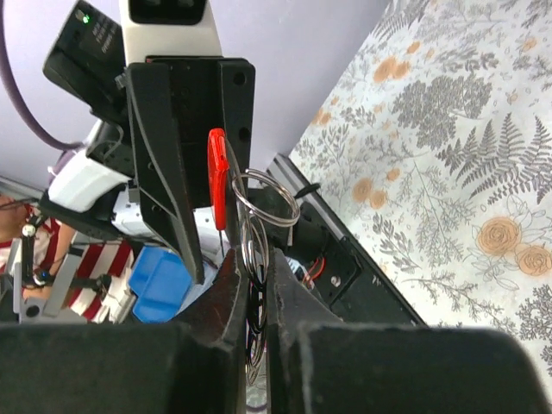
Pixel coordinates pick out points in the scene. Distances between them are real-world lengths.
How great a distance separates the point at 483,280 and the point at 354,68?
1.564 ft

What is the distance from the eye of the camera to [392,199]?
50.4 cm

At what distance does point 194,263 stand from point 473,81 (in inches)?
17.19

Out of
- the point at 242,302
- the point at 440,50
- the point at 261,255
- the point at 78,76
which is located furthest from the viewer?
the point at 440,50

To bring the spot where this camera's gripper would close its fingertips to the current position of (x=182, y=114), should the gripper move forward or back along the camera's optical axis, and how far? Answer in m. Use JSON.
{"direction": "forward", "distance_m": 0.075}

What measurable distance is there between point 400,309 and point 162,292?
0.684 m

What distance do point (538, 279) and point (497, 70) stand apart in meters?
0.254

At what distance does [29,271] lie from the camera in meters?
0.618

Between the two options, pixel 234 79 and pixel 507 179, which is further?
pixel 507 179

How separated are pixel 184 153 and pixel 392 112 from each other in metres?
0.423

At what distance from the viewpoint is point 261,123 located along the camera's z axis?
30.76 inches

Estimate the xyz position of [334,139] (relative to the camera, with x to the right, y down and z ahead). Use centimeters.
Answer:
(10.3, -12.1, 67.3)

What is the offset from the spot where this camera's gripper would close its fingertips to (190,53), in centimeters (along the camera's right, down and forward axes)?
(-4.4, -11.1, 7.2)

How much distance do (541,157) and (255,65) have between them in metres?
0.510

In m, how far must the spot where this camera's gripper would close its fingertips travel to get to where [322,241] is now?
0.417

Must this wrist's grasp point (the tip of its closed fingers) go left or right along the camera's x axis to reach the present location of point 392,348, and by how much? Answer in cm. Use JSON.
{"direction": "right", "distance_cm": 1.7}

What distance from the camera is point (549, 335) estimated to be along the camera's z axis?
30.7cm

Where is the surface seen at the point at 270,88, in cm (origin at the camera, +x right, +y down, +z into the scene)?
(-1.2, -23.7, 74.7)

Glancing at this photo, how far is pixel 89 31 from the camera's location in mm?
250

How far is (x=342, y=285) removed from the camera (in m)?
0.507

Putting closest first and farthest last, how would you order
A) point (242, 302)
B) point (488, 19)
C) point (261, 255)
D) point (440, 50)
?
point (242, 302)
point (261, 255)
point (488, 19)
point (440, 50)

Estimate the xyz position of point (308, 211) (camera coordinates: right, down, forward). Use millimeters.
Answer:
(54, 8, 637)

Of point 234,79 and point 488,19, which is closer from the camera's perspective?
point 234,79

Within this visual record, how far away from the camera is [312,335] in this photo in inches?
1.34

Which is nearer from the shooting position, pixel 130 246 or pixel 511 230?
pixel 511 230

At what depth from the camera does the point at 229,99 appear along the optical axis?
0.709ft

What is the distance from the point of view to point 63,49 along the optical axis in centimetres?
24.5
